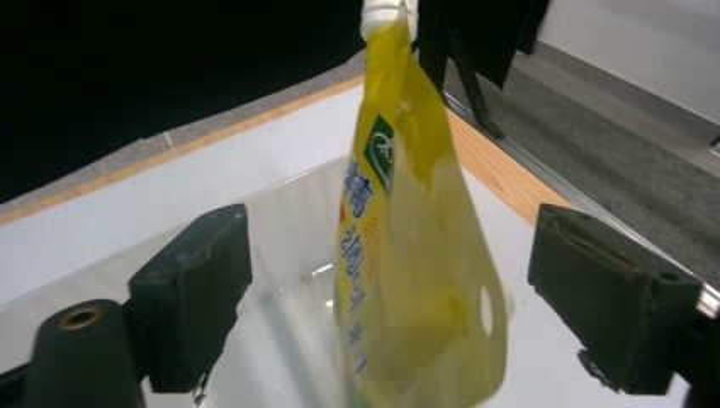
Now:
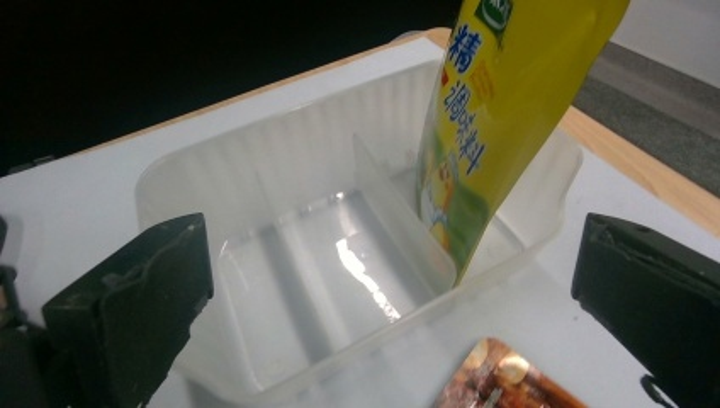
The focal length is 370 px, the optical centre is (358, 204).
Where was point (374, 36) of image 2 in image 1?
[335, 52]
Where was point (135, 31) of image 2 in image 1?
[68, 55]
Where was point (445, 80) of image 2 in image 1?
[343, 217]
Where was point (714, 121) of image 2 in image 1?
[669, 135]
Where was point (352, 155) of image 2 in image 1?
[259, 262]
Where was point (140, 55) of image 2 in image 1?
[77, 80]
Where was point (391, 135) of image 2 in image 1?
[305, 235]
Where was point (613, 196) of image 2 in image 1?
hidden
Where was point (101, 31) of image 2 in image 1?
[27, 56]
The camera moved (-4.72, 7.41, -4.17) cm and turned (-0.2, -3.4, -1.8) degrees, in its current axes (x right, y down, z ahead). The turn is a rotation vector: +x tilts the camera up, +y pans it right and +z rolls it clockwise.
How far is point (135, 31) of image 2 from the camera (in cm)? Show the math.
In image 1: (68, 55)
Lens distortion: small
Without the rotation = (68, 55) rotated by (0.2, 3.4, 1.8) degrees = (106, 52)
Parallax in x = 106 - 135 = -29 px
Pixels from centre = 106 - 358 = -252 px
Depth = (focal length · move right - pixels from centre · move ahead) / parallax = (370 · (-4.72) - (-252) · (-4.17)) / (-29) = (-1746.4 - 1050.84) / (-29) = -2797.24 / (-29) = 96.5 cm
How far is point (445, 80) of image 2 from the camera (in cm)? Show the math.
In image 1: (343, 217)
Lens distortion: small
Without the rotation = (343, 217) rotated by (0.2, 3.4, 1.8) degrees = (365, 216)
Parallax in y = 216 - 80 = 136 px
Pixels from centre = 216 - 204 = 12 px
Depth = (focal length · move down - pixels from centre · move ahead) / parallax = (370 · 7.41 - 12 · (-4.17)) / 136 = (2741.7 - (-50.04)) / 136 = 2791.74 / 136 = 20.5 cm
